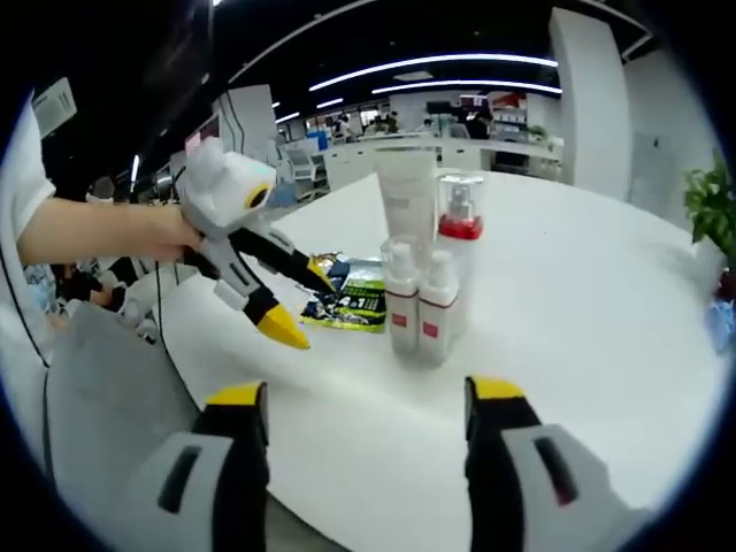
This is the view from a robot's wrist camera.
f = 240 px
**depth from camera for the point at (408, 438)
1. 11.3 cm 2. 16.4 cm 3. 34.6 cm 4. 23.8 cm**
2. 16.4 cm

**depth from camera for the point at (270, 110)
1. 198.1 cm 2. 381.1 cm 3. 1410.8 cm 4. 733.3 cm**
2. 381.1 cm

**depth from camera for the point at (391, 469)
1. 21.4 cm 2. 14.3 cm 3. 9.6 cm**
2. 14.3 cm

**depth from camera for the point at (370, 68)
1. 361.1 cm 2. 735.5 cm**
1. 361.1 cm

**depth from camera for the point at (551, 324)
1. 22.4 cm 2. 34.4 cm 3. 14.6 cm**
1. 22.4 cm

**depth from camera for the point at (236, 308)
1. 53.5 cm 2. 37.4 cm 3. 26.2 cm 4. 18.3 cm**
4. 18.3 cm

